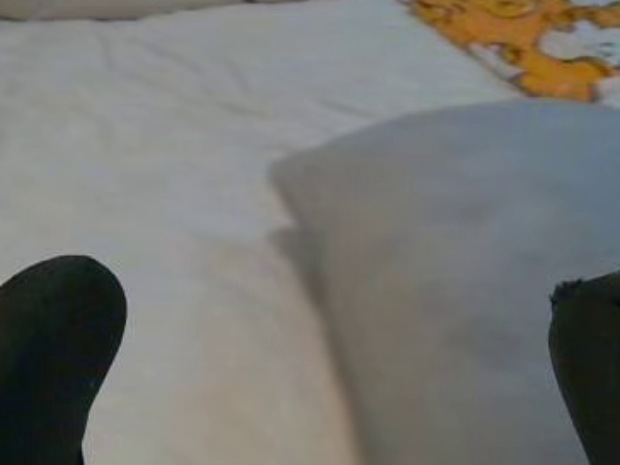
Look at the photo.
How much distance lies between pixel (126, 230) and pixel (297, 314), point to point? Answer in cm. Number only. 16.5
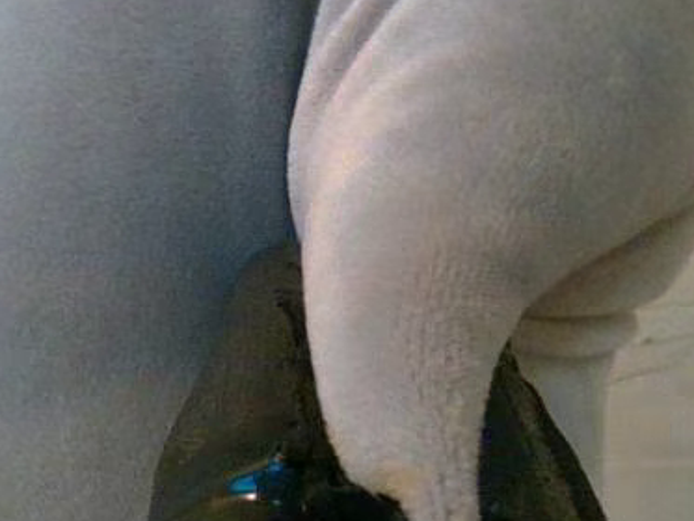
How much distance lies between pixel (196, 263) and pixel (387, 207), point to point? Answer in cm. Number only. 3.7
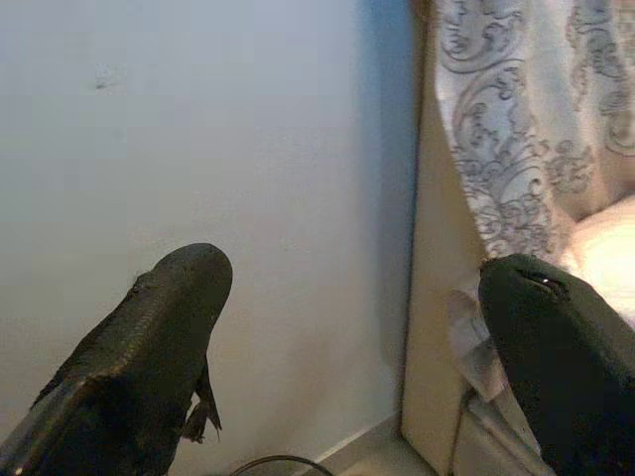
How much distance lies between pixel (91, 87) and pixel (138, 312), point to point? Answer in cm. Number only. 38.2
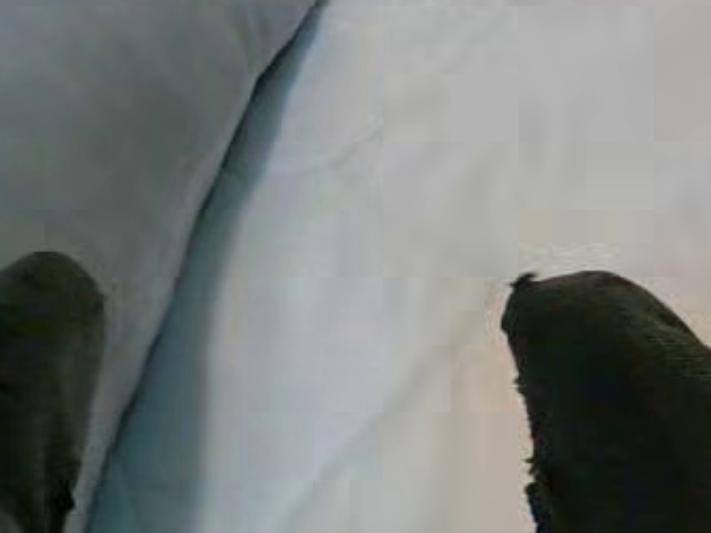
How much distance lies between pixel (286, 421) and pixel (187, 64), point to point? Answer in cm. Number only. 13.2
